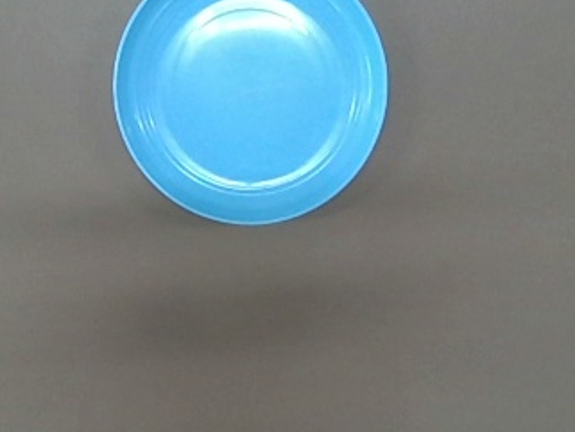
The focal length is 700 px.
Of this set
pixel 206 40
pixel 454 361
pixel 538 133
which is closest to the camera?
pixel 206 40

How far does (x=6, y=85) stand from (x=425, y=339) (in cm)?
38.7

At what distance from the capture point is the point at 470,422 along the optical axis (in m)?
0.599

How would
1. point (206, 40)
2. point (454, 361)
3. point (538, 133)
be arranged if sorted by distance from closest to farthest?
point (206, 40) → point (538, 133) → point (454, 361)

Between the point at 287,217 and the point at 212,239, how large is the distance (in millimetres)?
66

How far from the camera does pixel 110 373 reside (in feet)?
1.865

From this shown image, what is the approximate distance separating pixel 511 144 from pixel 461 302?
0.131 meters

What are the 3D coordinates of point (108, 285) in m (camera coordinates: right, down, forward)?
(-0.145, 0.056, 0.550)

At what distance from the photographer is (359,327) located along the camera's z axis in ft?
1.876

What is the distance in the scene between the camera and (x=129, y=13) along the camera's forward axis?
50.3cm

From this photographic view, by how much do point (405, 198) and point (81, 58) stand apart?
269mm

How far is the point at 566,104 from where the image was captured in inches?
21.28

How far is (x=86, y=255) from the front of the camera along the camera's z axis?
21.39 inches

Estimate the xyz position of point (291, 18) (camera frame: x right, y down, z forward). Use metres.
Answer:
(0.002, -0.144, 0.507)

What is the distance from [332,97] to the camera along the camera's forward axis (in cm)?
52.1

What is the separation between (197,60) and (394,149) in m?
0.164

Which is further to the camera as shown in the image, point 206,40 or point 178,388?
point 178,388

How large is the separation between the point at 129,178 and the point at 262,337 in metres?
0.168

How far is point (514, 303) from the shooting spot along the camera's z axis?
57.6 centimetres

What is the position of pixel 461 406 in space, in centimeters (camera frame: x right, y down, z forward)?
(14.5, 15.9, 59.5)

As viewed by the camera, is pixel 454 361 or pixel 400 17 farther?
pixel 454 361

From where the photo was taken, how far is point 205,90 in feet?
1.687

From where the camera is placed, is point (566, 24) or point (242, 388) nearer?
point (566, 24)
